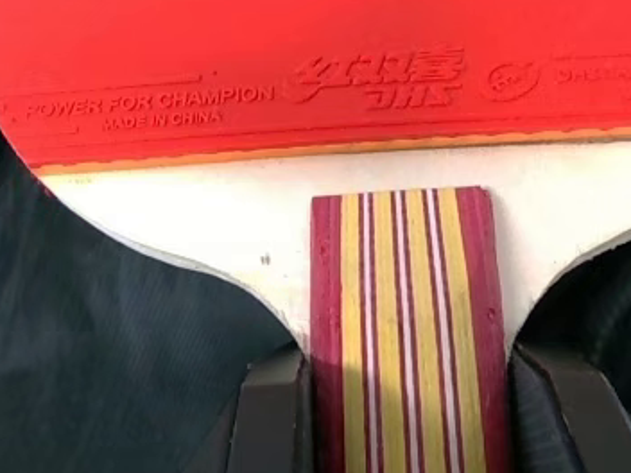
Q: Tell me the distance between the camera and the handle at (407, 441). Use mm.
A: About 78 millimeters.
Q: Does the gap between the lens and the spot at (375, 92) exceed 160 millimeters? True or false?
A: False.
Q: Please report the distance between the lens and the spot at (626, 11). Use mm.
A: About 108 millimeters.
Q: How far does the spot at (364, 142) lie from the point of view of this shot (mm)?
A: About 107 millimeters.
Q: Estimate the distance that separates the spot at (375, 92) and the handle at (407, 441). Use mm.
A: About 55 millimeters.
